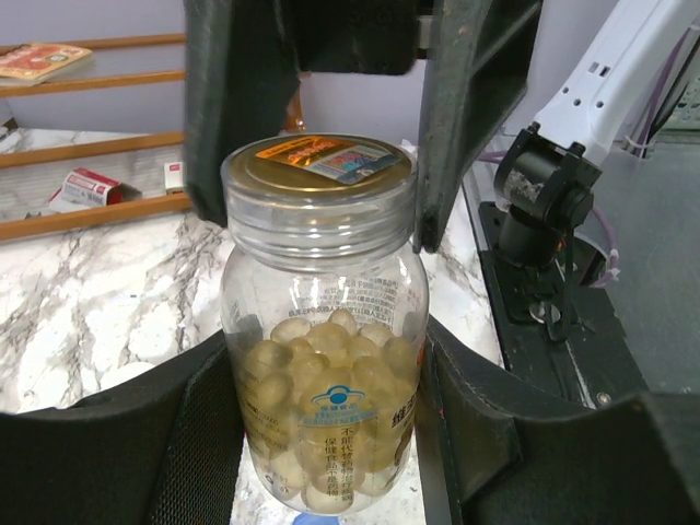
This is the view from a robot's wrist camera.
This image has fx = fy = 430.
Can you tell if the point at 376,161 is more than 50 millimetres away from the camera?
yes
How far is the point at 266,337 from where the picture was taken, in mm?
Approximately 88 millimetres.
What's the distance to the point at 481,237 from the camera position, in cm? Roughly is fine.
I'd say 52 centimetres.
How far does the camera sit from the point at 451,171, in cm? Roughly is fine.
Close to 8 centimetres.
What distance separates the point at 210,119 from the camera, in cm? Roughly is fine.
9 centimetres.
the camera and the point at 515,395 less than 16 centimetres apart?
yes
